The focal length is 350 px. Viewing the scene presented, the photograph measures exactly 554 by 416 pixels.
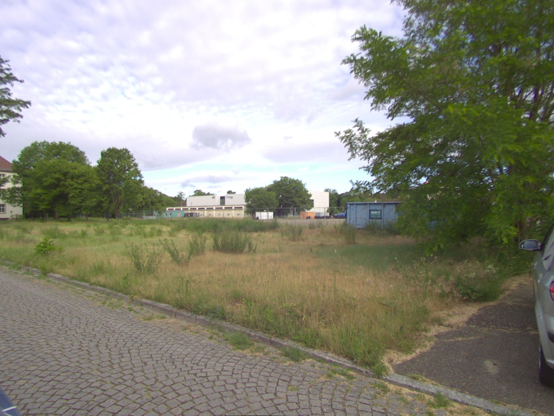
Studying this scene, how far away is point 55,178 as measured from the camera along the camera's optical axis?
56010 mm

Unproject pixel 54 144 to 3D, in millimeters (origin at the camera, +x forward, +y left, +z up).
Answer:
(76239, 51265, 14291)

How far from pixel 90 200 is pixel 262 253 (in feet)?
158

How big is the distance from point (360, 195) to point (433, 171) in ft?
5.51

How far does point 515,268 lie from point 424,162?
260cm

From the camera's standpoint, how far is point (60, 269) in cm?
911

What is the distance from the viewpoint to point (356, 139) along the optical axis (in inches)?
394

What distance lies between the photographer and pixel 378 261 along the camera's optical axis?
29.0 feet

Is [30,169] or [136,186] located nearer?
[136,186]

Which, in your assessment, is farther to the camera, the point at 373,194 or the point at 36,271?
the point at 36,271

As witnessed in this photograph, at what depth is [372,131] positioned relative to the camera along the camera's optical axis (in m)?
10.4

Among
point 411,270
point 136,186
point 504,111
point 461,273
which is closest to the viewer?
point 504,111

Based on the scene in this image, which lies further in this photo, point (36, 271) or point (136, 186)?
point (136, 186)

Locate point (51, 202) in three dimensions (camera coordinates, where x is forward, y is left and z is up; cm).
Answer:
(5991, 4071, 93)

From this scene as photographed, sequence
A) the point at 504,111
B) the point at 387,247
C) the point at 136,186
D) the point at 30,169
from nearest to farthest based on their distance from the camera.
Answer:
the point at 504,111 → the point at 387,247 → the point at 136,186 → the point at 30,169

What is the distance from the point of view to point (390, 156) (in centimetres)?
967

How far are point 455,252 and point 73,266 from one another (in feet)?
31.8

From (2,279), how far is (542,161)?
1193 cm

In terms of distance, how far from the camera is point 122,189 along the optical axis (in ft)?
162

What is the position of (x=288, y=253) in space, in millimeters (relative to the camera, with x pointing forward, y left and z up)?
(12229, -387, -1553)

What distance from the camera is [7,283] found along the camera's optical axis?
7.69m

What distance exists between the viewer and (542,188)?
744 centimetres

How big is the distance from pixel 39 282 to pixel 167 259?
150 inches
